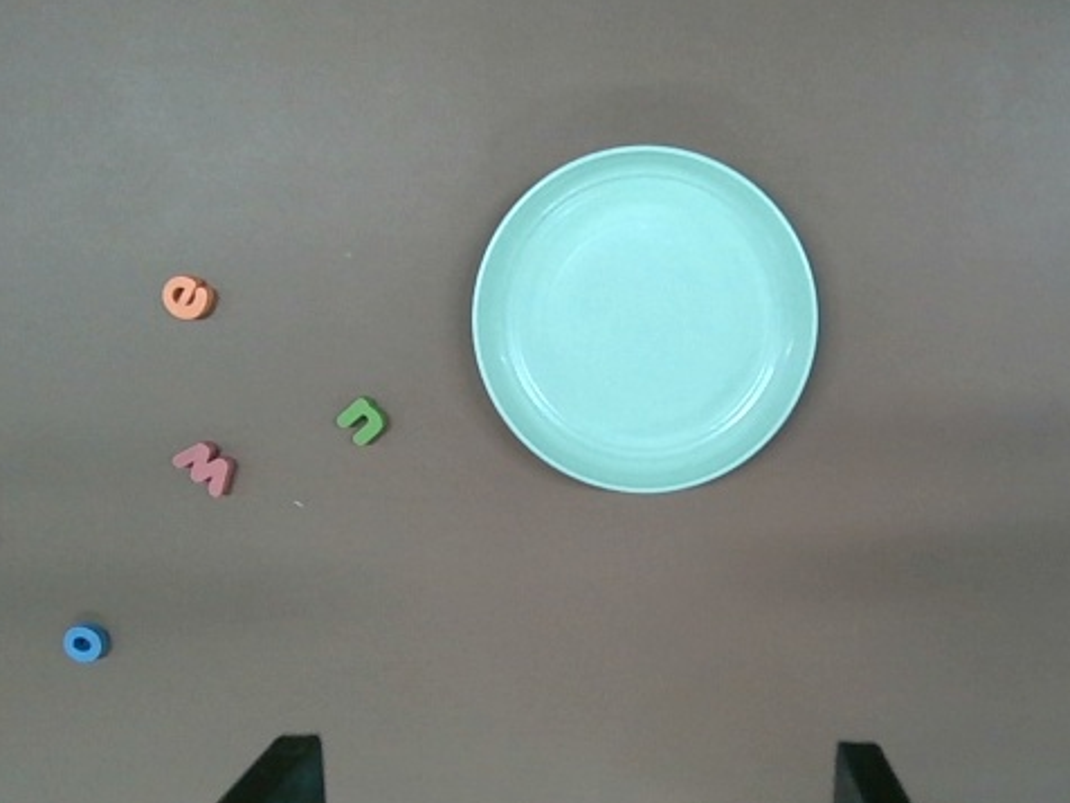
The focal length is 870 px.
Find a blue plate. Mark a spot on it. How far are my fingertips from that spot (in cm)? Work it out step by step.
Where the fingertips would meet: at (586, 761), depth ≈ 16.4 cm
Blue plate: at (646, 304), depth ≈ 51.8 cm
Forward = object depth - fingertip depth = 51.8 - 16.4 = 35.4 cm
Right of the fingertips ≈ 1.2 cm
Down from the fingertips ≈ -14.3 cm
Total distance = √(forward² + right² + down²) = √(35.4² + 1.2² + (-14.3)²) = 38.2 cm
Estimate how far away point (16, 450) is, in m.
0.54
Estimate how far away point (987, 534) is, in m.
0.55
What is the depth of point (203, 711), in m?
0.58
